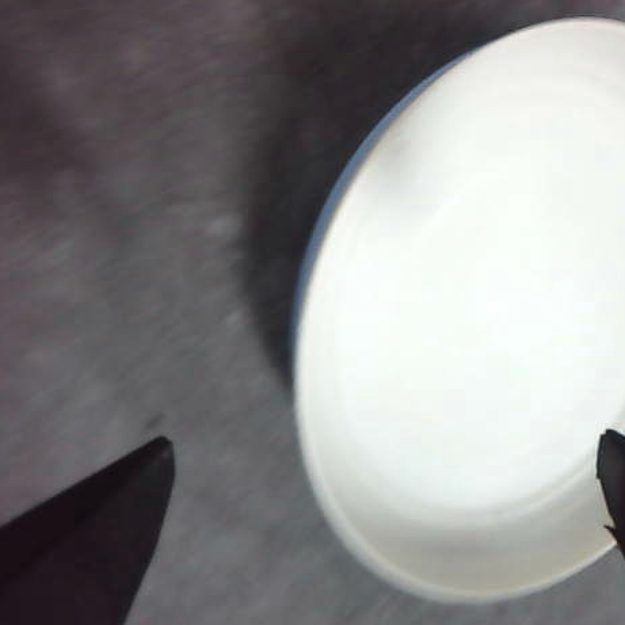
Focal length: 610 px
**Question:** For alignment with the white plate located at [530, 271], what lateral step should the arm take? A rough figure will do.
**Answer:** Right by 5 cm.

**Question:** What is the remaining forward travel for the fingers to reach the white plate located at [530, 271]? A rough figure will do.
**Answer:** About 12 cm.

